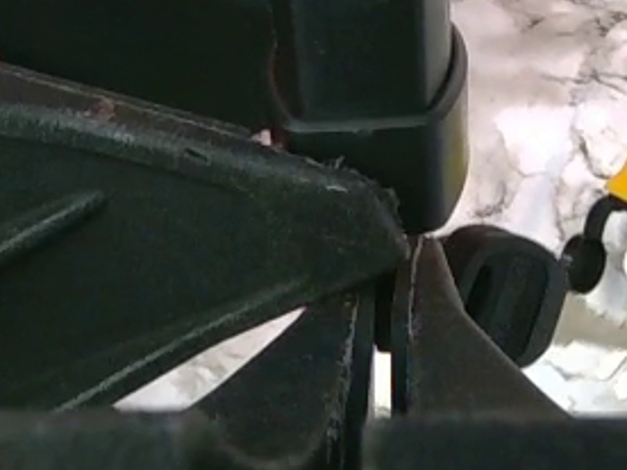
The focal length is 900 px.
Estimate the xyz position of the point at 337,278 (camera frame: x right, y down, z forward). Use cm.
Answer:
(0.3, 0.5, 11.2)

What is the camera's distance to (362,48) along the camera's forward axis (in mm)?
104

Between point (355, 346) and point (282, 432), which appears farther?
point (355, 346)

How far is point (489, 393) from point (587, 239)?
9.93 inches

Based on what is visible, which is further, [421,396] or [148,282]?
[148,282]

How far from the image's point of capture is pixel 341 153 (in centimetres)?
11.0

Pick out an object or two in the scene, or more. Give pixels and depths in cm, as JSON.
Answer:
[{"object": "key", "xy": [507, 282], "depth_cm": 17.1}]

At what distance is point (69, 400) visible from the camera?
0.123 meters

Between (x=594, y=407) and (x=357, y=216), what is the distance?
10.15 inches

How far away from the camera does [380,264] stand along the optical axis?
111 millimetres

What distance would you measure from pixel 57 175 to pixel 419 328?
4.5 centimetres

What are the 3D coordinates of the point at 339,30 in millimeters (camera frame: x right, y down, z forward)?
(3, -24, 103)

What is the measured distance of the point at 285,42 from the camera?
4.18 inches

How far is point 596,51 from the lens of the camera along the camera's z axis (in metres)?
0.351

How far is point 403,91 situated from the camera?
4.22 inches

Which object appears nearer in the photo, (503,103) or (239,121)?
(239,121)

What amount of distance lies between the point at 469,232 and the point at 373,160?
63mm

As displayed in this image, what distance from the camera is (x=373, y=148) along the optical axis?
0.110 meters
